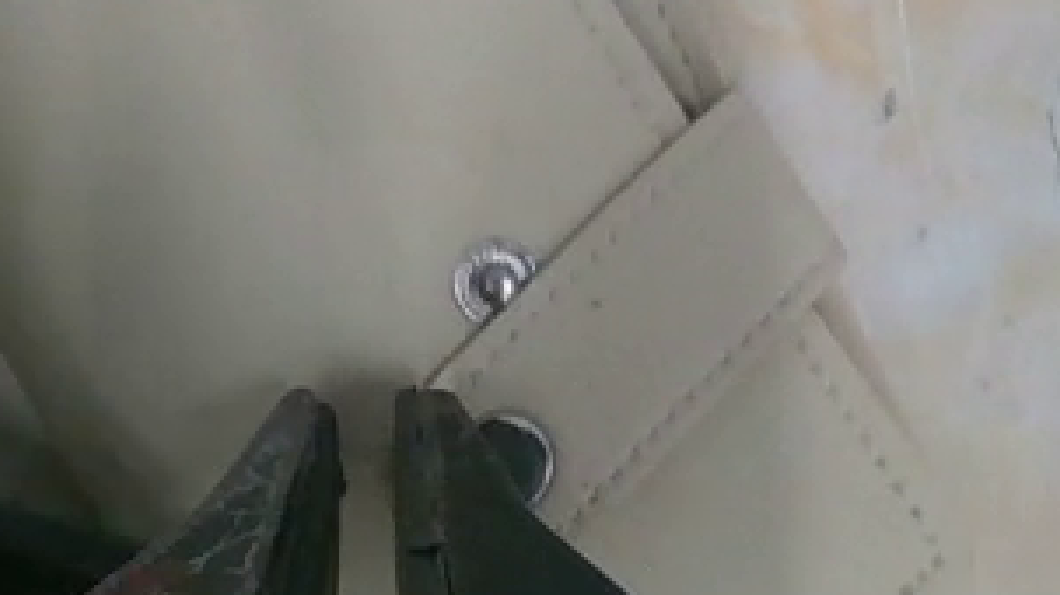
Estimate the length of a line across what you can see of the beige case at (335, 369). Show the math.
Actual size ≈ 8.0 cm
Edge pixels: (106, 505), (760, 120)
Apparent size = sqrt((760 - 106)^2 + (505 - 120)^2) = 759 px
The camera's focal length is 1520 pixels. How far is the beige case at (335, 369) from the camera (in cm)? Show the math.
Distance from the camera = focal length * actual size / apparent size = 1520 * 8.0 / 759 = 16.0 cm
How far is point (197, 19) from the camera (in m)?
0.153
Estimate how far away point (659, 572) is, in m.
0.163
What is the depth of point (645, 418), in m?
0.160
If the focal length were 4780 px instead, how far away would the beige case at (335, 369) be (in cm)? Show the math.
Distance from the camera = focal length * actual size / apparent size = 4780 * 8.0 / 759 = 50.4 cm
